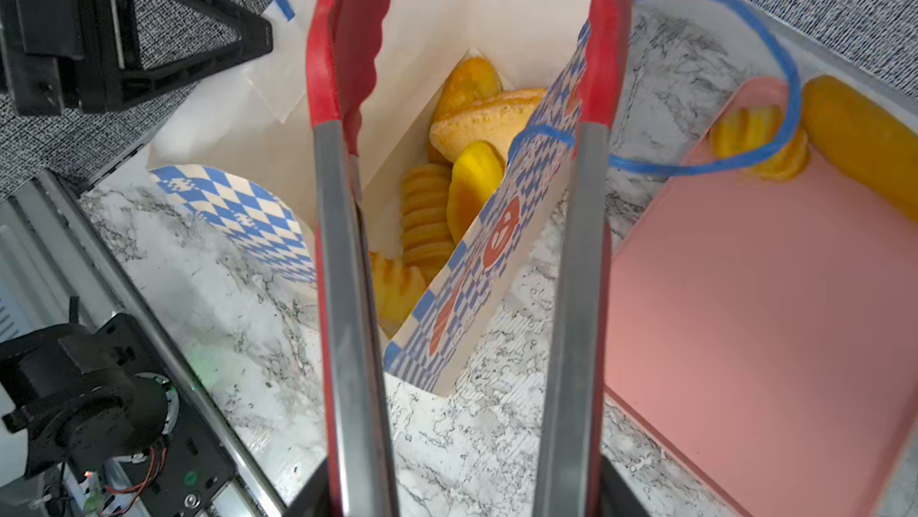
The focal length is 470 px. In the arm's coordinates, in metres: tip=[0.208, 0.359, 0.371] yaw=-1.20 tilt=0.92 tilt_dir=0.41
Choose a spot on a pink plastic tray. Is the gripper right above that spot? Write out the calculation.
Pink plastic tray: pixel (784, 353)
Going straight down, the gripper lands at: (486, 464)
Offset right in the picture ≈ 0.272 m
Offset up in the picture ≈ 0.082 m
Picture right, in the arm's axes = (cos(yaw), sin(yaw)) = (cos(-1.20), sin(-1.20)) = (0.362, -0.932)
Picture up, in the arm's axes = (-sin(yaw), cos(yaw)) = (0.932, 0.362)
Move = offset right · picture right + offset up · picture up = 0.272 · (0.362, -0.932) + 0.082 · (0.932, 0.362) = (0.175, -0.224) m
New position = tip + move = (0.208, 0.359) + (0.175, -0.224) = (0.383, 0.135) m
Length of the move = √(0.175² + (-0.224)²) = 0.284 m
Lined up (within 0.02 m)? 0.284 ≥ 0.02, so no
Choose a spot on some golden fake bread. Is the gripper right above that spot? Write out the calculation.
Golden fake bread: pixel (484, 127)
Going straight down, the gripper lands at: (486, 464)
Offset right in the picture ≈ 0.007 m
Offset up in the picture ≈ 0.255 m
Picture right, in the arm's axes = (cos(yaw), sin(yaw)) = (cos(-1.20), sin(-1.20)) = (0.362, -0.932)
Picture up, in the arm's axes = (-sin(yaw), cos(yaw)) = (0.932, 0.362)
Move = offset right · picture right + offset up · picture up = 0.007 · (0.362, -0.932) + 0.255 · (0.932, 0.362) = (0.240, 0.086) m
New position = tip + move = (0.208, 0.359) + (0.240, 0.086) = (0.448, 0.445) m
Length of the move = √(0.240² + 0.086²) = 0.255 m
Lined up (within 0.02 m)? 0.255 ≥ 0.02, so no
